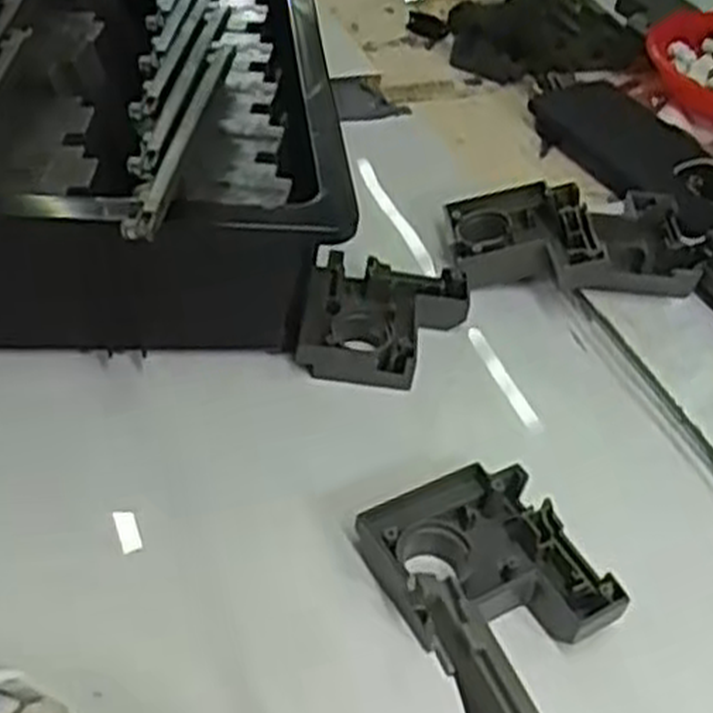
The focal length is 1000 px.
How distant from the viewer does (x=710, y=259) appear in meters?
0.55

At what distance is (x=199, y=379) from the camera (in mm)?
475

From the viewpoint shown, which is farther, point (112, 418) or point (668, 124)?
point (668, 124)

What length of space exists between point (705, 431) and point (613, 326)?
0.08 meters

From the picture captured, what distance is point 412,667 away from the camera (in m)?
0.38

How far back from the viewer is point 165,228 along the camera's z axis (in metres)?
0.41

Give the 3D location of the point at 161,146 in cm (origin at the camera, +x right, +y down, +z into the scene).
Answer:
(-8.2, -8.9, 41.9)

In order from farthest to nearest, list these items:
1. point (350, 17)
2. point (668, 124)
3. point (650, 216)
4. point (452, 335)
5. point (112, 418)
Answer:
point (350, 17), point (668, 124), point (650, 216), point (452, 335), point (112, 418)

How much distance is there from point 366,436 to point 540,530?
9.0 centimetres

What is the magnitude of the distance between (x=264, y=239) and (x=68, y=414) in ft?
0.40

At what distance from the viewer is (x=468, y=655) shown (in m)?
0.20

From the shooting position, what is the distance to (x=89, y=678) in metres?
0.36

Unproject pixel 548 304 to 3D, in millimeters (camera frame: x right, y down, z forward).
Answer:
(105, -29, 543)

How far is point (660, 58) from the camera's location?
2.488ft

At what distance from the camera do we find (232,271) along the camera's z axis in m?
0.44

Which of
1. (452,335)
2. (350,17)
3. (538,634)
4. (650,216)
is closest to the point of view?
(538,634)

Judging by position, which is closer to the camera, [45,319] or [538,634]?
[538,634]

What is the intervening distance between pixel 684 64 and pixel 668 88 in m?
0.03

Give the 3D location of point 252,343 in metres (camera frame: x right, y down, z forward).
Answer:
(-0.051, -0.006, 0.488)

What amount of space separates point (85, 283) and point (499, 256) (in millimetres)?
220

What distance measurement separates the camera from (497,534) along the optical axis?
424 mm

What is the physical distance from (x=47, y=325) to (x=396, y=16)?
0.49 meters
